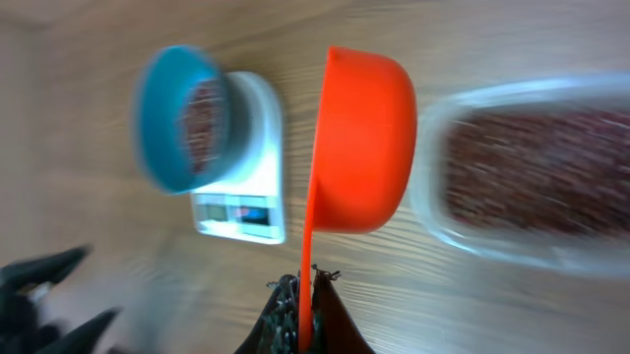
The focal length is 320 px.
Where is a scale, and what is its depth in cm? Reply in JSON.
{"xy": [237, 203], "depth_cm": 42.8}
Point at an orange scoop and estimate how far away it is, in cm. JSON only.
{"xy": [366, 118], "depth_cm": 10.0}
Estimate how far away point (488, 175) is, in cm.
24.9
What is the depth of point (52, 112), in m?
0.85
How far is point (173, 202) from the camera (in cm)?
54.5
